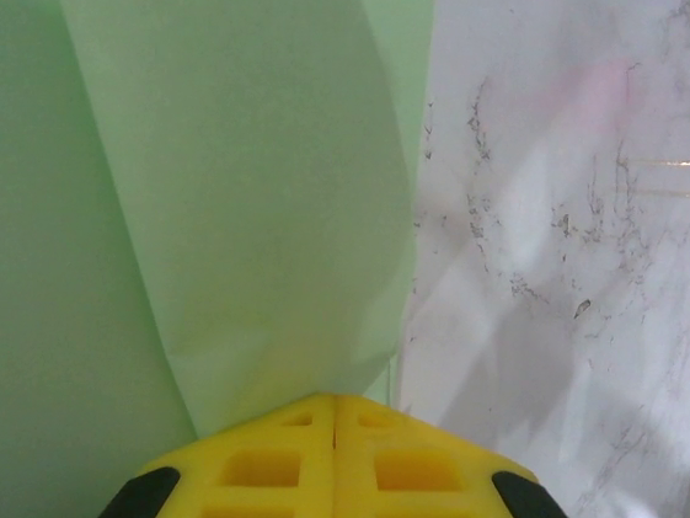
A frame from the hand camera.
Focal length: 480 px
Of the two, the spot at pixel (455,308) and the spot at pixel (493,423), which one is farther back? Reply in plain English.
The spot at pixel (493,423) is further away.
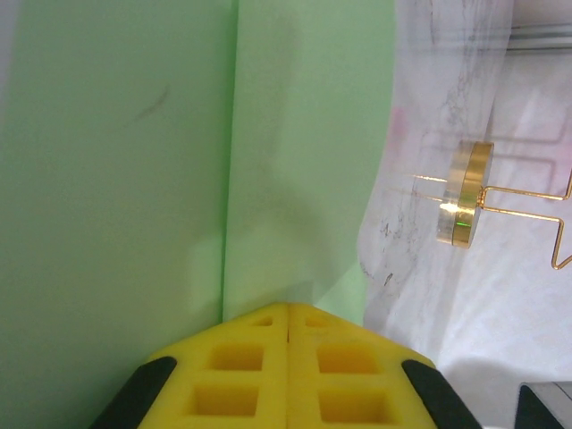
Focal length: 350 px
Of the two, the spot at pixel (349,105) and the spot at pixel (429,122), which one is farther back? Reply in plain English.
The spot at pixel (429,122) is further away.
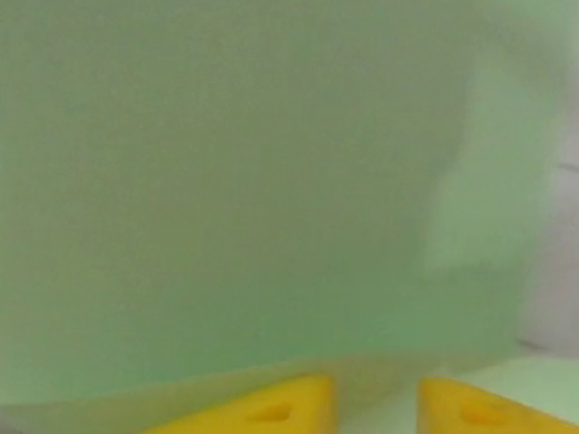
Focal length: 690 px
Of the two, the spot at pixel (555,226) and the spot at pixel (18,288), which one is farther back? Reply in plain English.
The spot at pixel (555,226) is further away.
